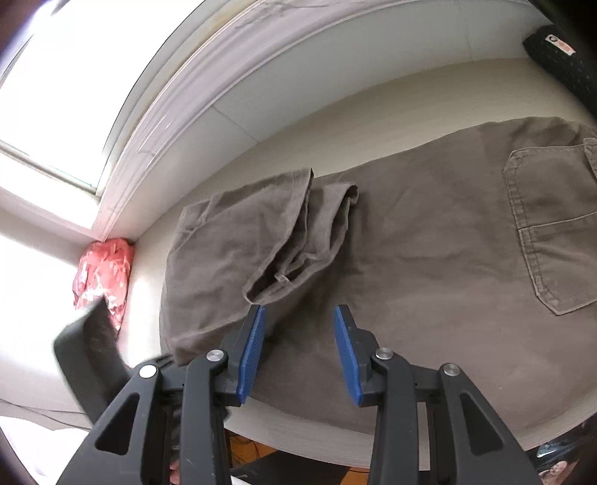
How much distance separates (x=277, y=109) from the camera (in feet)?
1.045

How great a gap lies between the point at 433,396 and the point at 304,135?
0.349m

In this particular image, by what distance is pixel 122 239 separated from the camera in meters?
0.661

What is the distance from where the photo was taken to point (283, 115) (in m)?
0.331

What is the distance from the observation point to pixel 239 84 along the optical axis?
26.3 cm

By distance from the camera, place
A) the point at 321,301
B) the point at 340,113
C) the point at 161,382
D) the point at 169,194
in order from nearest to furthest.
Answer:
the point at 161,382
the point at 321,301
the point at 340,113
the point at 169,194

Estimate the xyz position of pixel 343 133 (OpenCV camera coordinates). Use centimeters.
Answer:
(6.1, -15.9, 27.7)

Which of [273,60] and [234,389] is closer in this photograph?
[234,389]

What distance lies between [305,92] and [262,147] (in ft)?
0.419

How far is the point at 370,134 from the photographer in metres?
0.249

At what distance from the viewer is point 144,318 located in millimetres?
451

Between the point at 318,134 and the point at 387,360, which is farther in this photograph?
the point at 318,134

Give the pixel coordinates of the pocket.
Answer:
(552, 227)

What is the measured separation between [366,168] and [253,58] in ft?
0.704

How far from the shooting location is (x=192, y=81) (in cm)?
23.7

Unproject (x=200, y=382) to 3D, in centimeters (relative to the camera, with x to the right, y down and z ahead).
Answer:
(-3.3, 4.5, 6.4)

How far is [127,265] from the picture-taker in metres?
0.627

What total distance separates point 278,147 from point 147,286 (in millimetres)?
458
